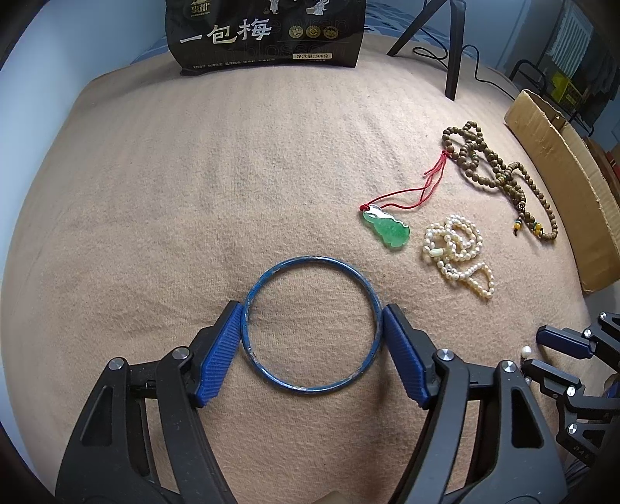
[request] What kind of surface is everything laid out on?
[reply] A tan, fabric-like surface
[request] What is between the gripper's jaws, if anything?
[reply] A thin blue ring
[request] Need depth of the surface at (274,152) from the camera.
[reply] 156 mm
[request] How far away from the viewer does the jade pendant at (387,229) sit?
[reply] 134 mm
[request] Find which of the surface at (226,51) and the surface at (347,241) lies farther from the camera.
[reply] The surface at (226,51)
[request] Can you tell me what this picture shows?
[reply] A black gripper with blue pads is around a blue ring on a tan cloth-like surface, with a green pendant on a red cord, strings of white and brown beads, a black package and a cardboard box nearby.
